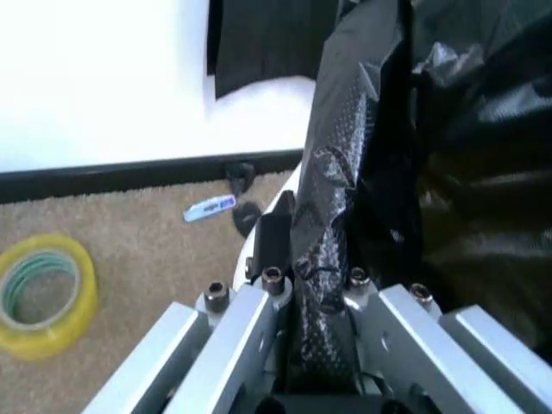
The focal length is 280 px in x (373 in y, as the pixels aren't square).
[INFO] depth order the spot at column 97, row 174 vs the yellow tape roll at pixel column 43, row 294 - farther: The spot at column 97, row 174.
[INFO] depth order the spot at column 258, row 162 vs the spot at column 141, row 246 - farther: The spot at column 258, row 162.
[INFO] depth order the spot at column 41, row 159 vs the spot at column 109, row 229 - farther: The spot at column 109, row 229.
